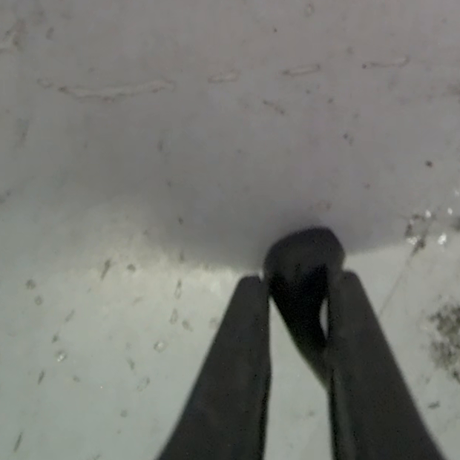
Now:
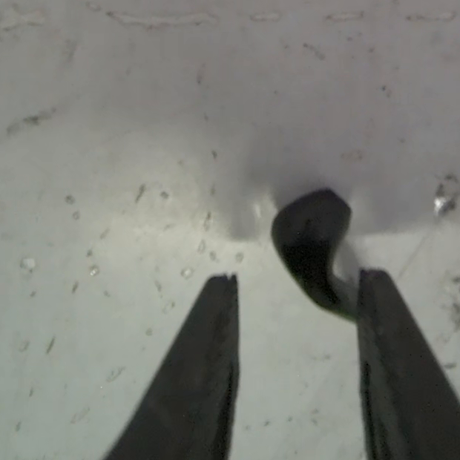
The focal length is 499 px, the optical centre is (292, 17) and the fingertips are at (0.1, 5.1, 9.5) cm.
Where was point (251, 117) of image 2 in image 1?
[215, 179]
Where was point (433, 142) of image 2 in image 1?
[398, 184]
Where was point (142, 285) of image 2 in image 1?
[113, 365]
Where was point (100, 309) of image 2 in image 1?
[70, 396]
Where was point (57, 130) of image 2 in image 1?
[13, 214]
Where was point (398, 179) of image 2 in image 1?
[367, 224]
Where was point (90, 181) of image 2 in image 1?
[51, 263]
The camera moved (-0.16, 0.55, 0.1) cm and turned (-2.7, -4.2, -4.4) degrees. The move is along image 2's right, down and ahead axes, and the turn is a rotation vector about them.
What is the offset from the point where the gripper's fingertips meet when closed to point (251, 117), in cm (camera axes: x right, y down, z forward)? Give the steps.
Match in image 1: (215, 179)
Lens distortion: small, but non-square pixels can throw off triangulation
Depth ≈ 10.0 cm
Right of the camera = (x - centre x) · depth / focal length = (251 - 292) · 10.0 / 499 = -0.8 cm
Down from the camera = (y - centre y) · depth / focal length = (117 - 17) · 10.0 / 499 = 2.0 cm
Offset = (right, down, depth) - fingertips = (-0.8, 2.0, 10.0) - (0.1, 5.1, 9.5) = (-0.9, -3.1, 0.5) cm
Would the fingertips close on that exact spot? no
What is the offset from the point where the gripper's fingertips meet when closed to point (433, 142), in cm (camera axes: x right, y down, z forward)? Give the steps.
Match in image 1: (398, 184)
Lens distortion: small, but non-square pixels can throw off triangulation
Depth ≈ 10.1 cm
Right of the camera ≈ 2.9 cm
Down from the camera ≈ 2.3 cm
Offset = (right, down, depth) - fingertips = (2.9, 2.3, 10.1) - (0.1, 5.1, 9.5) = (2.8, -2.8, 0.6) cm
Would the fingertips close on that exact spot? no
